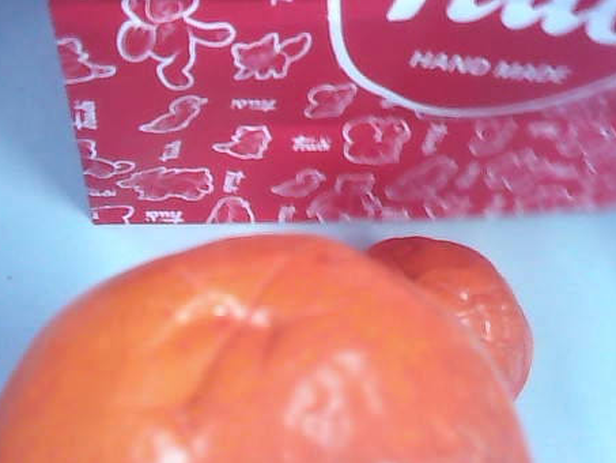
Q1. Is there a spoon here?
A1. No, there's no spoon in view.

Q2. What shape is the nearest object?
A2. Round

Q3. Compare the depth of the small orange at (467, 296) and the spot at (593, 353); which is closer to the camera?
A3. The small orange at (467, 296).

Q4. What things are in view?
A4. Two shiny orange-red, fruit-like objects and a red printed box or bag

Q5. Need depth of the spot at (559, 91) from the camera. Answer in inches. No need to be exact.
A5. Roughly 8 inches.

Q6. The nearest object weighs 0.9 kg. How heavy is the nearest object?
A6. The nearest object weighs 0.9 kg.

